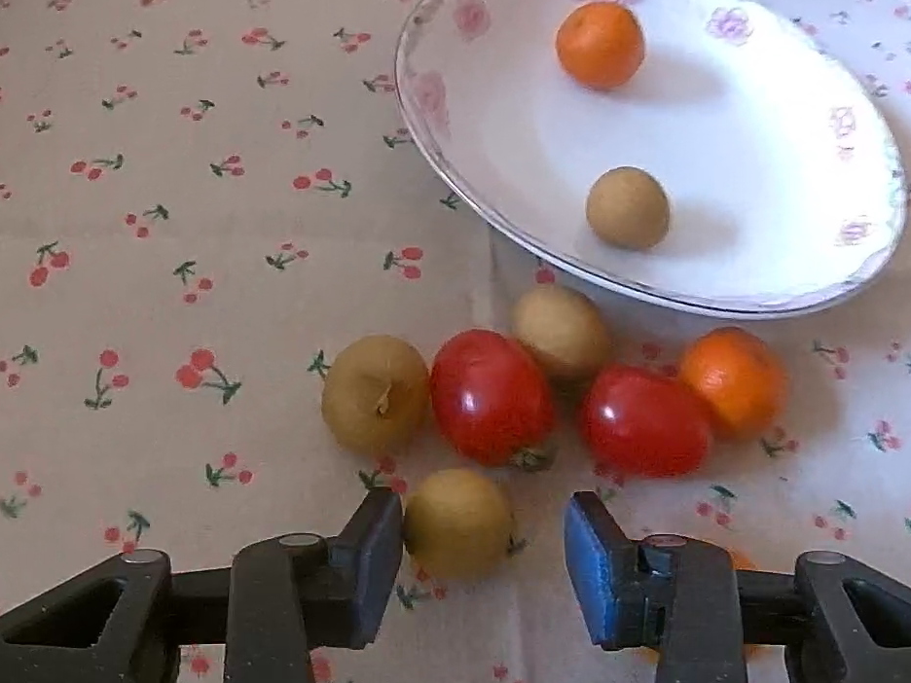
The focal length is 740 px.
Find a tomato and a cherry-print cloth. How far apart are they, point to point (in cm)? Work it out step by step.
Tomato: at (640, 422), depth ≈ 18.0 cm
Cherry-print cloth: at (79, 291), depth ≈ 19.5 cm
Gap in the image plane ≈ 16.4 cm
Depth gap = 19.5 - 18.0 = 1.5 cm
Straight-line distance = √(gap in the image plane² + depth gap²) = √(16.4² + 1.5²) = 16.5 cm
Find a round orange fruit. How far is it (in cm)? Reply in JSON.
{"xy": [602, 36], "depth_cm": 24.4}
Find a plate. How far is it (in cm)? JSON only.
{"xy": [776, 163], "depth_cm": 25.9}
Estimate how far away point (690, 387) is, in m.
0.193
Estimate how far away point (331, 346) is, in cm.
20.1
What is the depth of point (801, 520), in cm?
19.8
